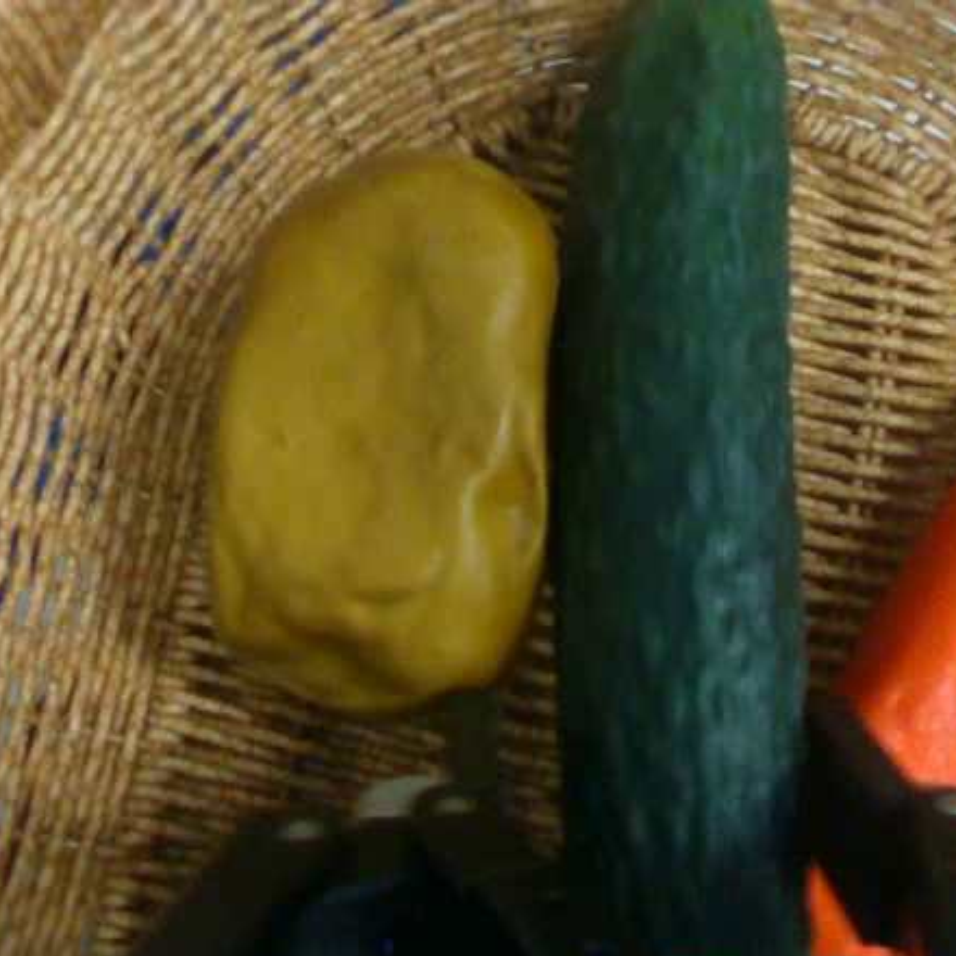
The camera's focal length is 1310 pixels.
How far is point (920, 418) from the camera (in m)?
0.25
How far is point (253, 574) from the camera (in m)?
0.20
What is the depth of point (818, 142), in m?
0.26
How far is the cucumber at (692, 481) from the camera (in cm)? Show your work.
True span: about 3.6 cm
Endpoints: (552, 486), (793, 478)
Apparent span = sqrt((793 - 552)^2 + (486 - 478)^2) = 241 px
Distance from the camera = focal length * true span / apparent span = 1310 * 3.6 / 241 = 19.6 cm
